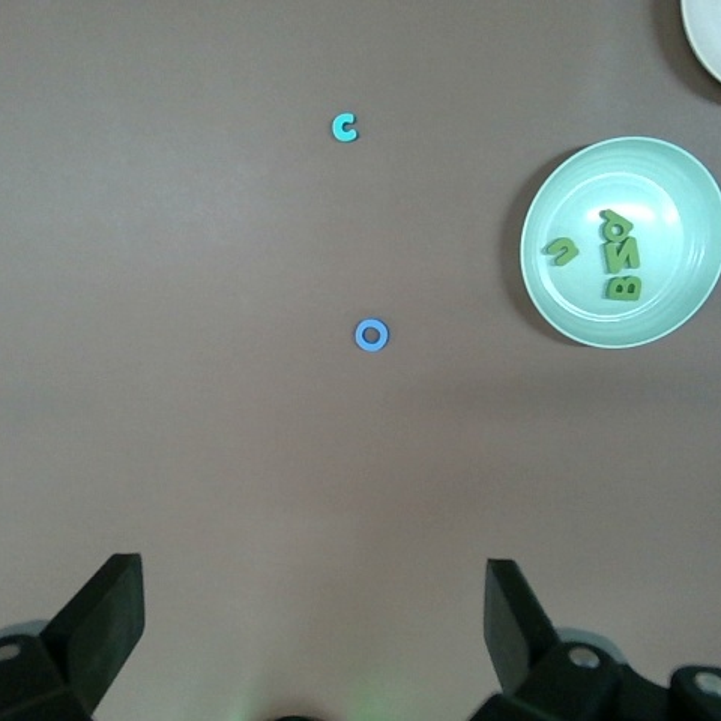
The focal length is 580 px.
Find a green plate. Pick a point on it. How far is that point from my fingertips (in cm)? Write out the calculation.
Where the fingertips would meet: at (315, 587), depth ≈ 16.4 cm
Green plate: at (625, 226), depth ≈ 56.8 cm
Ahead = object depth − fingertip depth = 56.8 − 16.4 = 40.4 cm
Right of the fingertips ≈ 27.9 cm
Down from the fingertips ≈ -20.1 cm
Distance = √(ahead² + right² + down²) = √(40.4² + 27.9² + (-20.1)²) = 53.1 cm
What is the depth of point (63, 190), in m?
0.572
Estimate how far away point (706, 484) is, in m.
0.630
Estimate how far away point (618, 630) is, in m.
0.669
